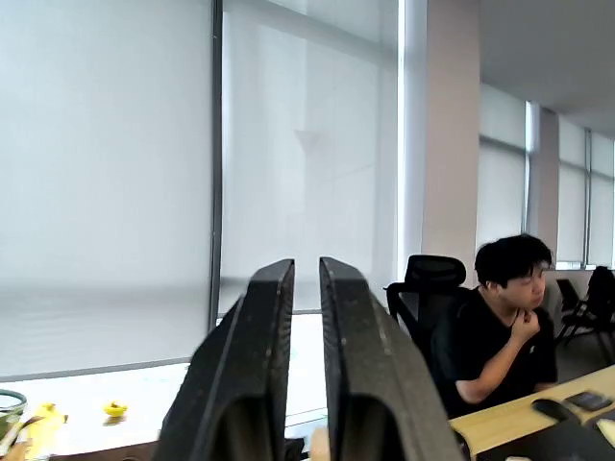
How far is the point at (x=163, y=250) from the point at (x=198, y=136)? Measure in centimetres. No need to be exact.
53 cm
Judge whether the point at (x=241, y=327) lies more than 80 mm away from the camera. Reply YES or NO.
NO
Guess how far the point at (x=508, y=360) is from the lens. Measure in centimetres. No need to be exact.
100 cm
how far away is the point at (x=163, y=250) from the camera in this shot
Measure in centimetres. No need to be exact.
127 cm
